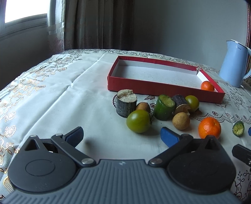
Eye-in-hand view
Operator: Farther one, the embroidered tablecloth at (54, 97) or the green cut cylinder at (164, 107)? Use a full sentence.
Robot: Between the green cut cylinder at (164, 107) and the embroidered tablecloth at (54, 97), the one that lies farther from the camera is the embroidered tablecloth.
Operator: Find which of pixel (102, 135) and the shallow red box at (165, 87) lies farther from the camera. Use a full sentence.
Robot: Out of pixel (102, 135) and the shallow red box at (165, 87), the one further from the camera is the shallow red box at (165, 87).
Operator: does the camera sit more than 30 centimetres from pixel (202, 92)
Answer yes or no.
Robot: no
Operator: For pixel (65, 15) and pixel (155, 65), whose distance to the camera is larger? Use a full sentence.
Robot: As for pixel (65, 15) and pixel (155, 65), the farther away is pixel (65, 15).
Operator: Nearer to camera: pixel (109, 143), or pixel (34, 38)? Use a full sentence.
Robot: For pixel (109, 143) versus pixel (34, 38), closer to the camera is pixel (109, 143).
Operator: Is pixel (76, 13) in excess of 40 centimetres from the lens? Answer yes or no.
Robot: yes
Operator: What distance is there between the embroidered tablecloth at (54, 97) and pixel (155, 65)? Use a full sentence.
Robot: The embroidered tablecloth at (54, 97) and pixel (155, 65) are 32.8 centimetres apart.
